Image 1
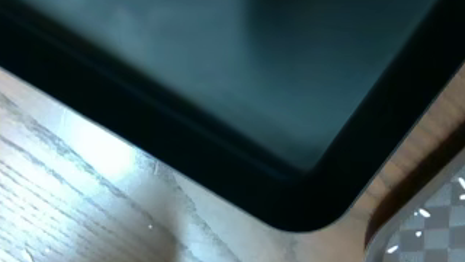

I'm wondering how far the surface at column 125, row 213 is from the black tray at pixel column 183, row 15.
That's roughly 10.9 centimeters.
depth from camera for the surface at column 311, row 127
23.1 centimeters or so.
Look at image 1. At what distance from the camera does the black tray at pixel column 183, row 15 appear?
Estimated at 21.8 centimeters.
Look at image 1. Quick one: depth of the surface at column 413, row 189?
Close to 24.2 centimeters.
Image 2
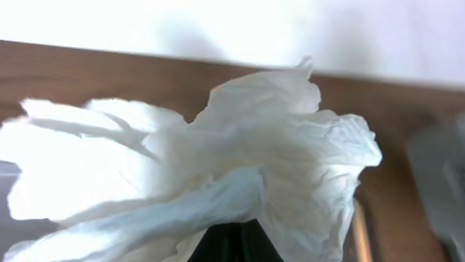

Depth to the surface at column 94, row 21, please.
It's 39.4 centimeters away.
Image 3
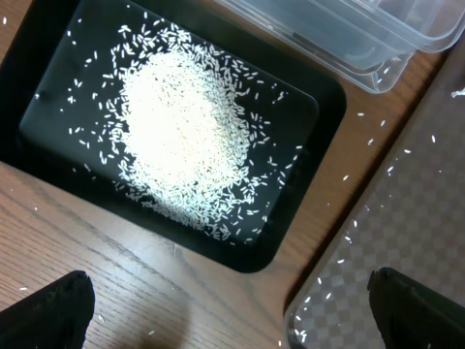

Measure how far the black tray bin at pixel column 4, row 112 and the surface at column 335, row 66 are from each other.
~30.2 centimeters
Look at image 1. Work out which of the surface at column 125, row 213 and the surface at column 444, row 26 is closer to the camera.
It looks like the surface at column 444, row 26 is nearer.
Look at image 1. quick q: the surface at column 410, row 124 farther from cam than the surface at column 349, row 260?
No.
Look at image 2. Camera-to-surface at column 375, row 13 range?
I'd estimate 37.9 centimeters.
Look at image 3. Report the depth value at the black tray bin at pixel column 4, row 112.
About 26.5 centimeters.
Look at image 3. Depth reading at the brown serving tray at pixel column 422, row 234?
It's roughly 32.2 centimeters from the lens.
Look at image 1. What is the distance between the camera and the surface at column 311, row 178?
Maybe 23.6 centimeters.
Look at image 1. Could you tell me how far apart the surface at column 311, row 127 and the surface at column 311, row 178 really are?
Somewhere around 2.6 centimeters.
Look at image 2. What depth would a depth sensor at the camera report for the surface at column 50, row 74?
It's 41.6 centimeters away.
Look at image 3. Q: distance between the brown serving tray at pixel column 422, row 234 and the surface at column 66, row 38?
It's about 39.6 centimeters.
